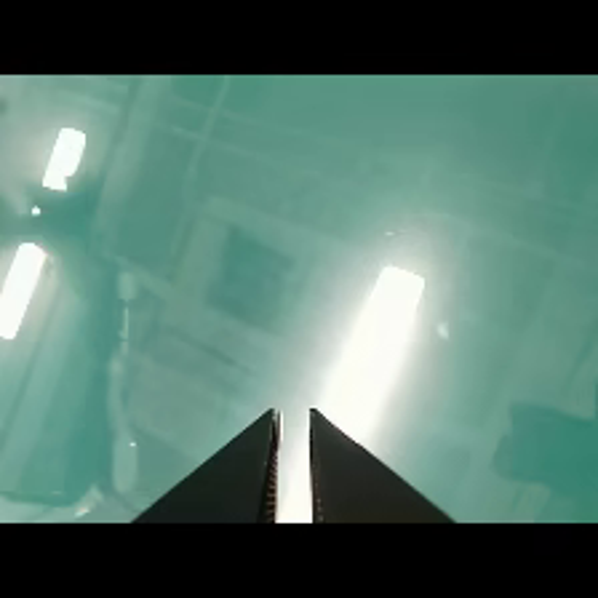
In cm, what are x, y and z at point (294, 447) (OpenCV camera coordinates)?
(2.2, 7.1, 37.8)

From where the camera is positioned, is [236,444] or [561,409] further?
[561,409]

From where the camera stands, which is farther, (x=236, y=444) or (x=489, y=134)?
(x=489, y=134)

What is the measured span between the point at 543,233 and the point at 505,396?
8.9 cm

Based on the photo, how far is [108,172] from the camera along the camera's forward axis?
45.2 centimetres

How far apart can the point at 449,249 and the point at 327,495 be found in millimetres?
251

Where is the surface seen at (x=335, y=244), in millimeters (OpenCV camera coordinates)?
(46, -55, 378)

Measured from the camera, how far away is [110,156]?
1.484 ft

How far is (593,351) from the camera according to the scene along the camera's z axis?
0.314m

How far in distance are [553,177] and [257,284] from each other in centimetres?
18.0

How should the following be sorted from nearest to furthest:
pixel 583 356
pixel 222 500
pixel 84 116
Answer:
1. pixel 222 500
2. pixel 583 356
3. pixel 84 116

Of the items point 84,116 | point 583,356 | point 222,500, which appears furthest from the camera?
point 84,116

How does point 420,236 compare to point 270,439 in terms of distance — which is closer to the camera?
point 270,439

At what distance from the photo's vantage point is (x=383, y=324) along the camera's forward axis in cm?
36.2

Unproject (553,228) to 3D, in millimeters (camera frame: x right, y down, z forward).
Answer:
(156, -55, 325)

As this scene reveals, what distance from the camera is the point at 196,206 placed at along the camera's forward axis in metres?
0.419

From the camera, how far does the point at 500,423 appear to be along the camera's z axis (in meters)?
0.331

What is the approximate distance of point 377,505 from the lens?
112 millimetres

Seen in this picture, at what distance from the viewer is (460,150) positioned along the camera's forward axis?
34.9 centimetres

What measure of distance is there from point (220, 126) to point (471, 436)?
0.257 meters

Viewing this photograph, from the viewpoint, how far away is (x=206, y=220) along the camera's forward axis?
41.4cm

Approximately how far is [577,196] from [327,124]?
0.499ft

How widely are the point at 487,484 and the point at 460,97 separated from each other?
21.8 centimetres
